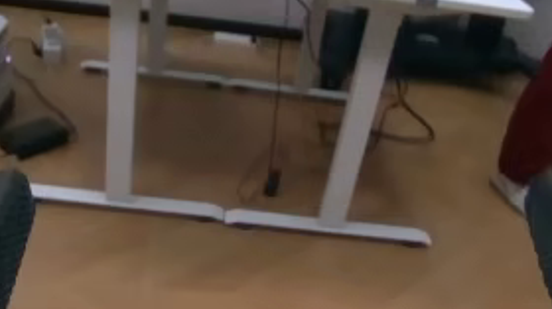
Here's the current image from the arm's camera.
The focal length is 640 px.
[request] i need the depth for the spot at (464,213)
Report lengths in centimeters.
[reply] Its depth is about 206.0 cm.
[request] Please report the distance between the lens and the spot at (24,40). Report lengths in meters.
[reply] 2.732 m.
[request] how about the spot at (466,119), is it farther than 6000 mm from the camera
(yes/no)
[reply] no
